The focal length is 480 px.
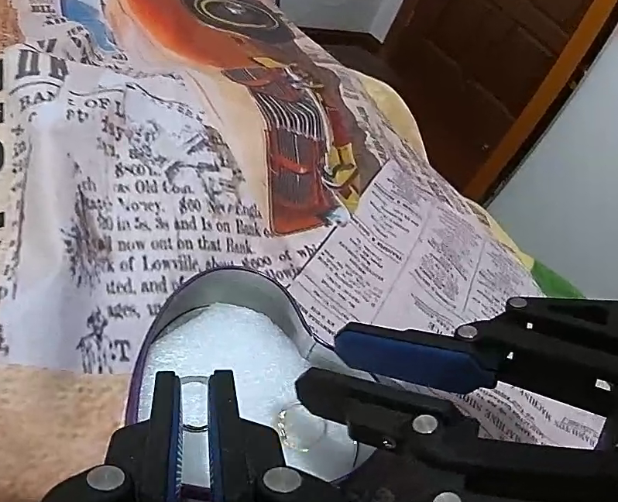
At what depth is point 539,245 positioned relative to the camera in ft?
3.98

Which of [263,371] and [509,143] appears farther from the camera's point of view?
[509,143]

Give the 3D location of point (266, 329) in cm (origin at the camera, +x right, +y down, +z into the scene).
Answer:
(-1.8, 3.3, 19.7)

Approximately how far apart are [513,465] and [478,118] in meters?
1.94

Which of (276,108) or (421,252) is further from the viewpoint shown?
(276,108)

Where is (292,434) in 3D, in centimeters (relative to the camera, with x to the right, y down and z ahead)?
(-0.4, 7.0, 17.3)

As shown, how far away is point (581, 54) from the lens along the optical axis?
37.34 inches

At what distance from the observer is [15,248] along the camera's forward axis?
168 mm

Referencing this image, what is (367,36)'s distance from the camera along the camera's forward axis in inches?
83.79

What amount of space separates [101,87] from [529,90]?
1.78 meters

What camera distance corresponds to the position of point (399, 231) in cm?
30.1

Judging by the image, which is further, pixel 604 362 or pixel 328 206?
pixel 328 206

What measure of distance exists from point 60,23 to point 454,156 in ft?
5.75

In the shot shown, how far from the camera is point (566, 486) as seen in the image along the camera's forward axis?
93mm

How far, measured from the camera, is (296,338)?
19.8 cm

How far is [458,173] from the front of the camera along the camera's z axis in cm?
178.7

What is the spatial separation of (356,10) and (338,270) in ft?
6.71

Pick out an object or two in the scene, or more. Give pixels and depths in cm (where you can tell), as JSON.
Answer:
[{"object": "tin", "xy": [237, 287], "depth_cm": 19.8}, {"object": "silver ring", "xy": [196, 424]}]
